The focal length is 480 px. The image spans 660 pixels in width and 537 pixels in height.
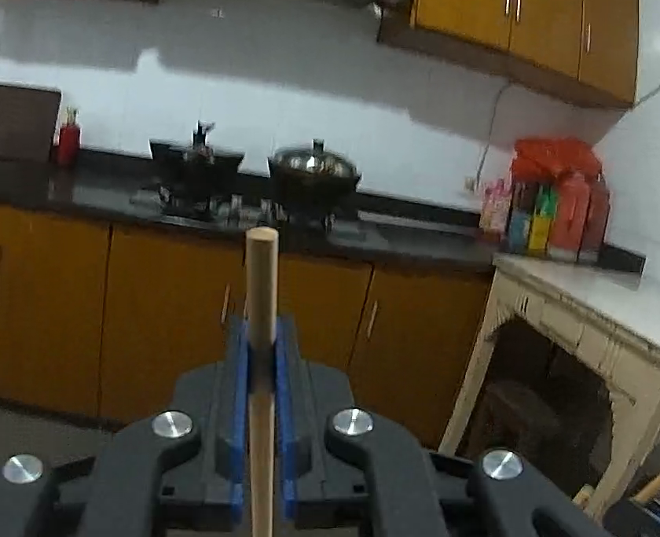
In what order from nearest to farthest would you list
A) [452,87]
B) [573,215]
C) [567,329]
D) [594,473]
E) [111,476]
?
1. [111,476]
2. [567,329]
3. [594,473]
4. [573,215]
5. [452,87]

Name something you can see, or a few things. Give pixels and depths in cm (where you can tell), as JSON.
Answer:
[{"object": "kitchen counter", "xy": [73, 187]}, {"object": "upright wooden chopstick", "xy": [260, 296], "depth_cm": 10.7}]

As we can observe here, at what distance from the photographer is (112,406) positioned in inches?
55.28

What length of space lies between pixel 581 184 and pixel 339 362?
1.191 m

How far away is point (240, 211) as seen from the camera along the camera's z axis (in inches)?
57.08

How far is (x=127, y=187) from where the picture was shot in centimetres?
151.1

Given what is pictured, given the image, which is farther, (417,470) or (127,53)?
(127,53)

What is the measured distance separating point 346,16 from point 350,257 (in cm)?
103.0

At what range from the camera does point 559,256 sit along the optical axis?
6.106 ft

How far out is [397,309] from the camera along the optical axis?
1498 mm

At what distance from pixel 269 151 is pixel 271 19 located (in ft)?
1.742

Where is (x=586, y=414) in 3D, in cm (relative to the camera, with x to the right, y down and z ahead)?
(79.3, 46.0, 128.6)

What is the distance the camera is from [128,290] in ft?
4.275

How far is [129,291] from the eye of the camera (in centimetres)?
130.3

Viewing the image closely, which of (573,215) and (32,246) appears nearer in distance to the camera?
(32,246)

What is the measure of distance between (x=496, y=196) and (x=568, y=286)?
0.875m

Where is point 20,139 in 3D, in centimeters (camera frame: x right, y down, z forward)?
(-118.9, -48.0, 154.3)

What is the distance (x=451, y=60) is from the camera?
183.3 centimetres
